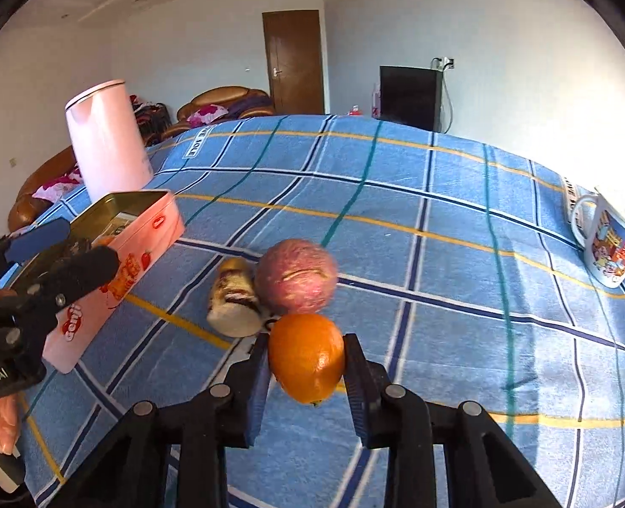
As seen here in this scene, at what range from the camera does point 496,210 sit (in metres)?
0.25

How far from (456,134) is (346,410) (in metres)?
1.65

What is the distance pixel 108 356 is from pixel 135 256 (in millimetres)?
93

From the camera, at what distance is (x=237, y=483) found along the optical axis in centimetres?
8.4

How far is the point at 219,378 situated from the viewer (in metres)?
0.13

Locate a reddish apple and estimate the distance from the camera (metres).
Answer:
(298, 276), 0.135 metres

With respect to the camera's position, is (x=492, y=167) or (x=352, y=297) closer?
(x=352, y=297)

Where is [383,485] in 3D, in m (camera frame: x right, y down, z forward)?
(0.034, 0.106, 0.082)

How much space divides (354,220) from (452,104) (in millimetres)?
1531

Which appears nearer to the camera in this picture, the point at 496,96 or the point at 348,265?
the point at 348,265

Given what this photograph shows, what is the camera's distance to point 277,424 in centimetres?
11.1

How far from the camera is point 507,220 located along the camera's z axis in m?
0.24

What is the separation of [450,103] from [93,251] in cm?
174.0

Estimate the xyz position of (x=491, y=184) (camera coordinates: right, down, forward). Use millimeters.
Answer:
(224, -91, 264)

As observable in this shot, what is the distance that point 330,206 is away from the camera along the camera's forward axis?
0.27m

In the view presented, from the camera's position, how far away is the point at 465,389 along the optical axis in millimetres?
114

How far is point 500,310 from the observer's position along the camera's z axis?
0.15 m
